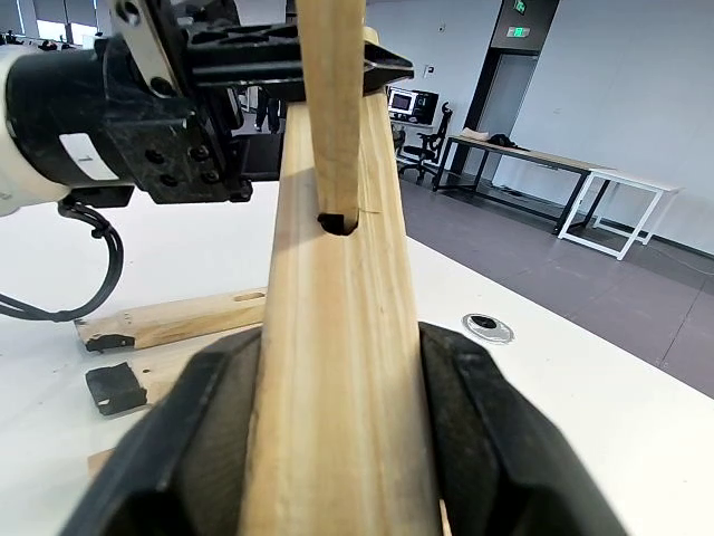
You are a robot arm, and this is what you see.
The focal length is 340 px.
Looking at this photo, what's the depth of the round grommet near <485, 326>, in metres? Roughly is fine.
It's about 0.40 m away.
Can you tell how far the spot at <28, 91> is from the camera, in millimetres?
It's roughly 133 mm from the lens.
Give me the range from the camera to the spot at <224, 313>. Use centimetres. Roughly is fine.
Roughly 30 cm.
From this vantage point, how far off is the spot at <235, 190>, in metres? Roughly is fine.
0.16 m, roughly.
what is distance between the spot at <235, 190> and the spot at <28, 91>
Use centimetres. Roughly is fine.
About 9 cm.
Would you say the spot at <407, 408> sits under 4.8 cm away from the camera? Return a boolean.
false
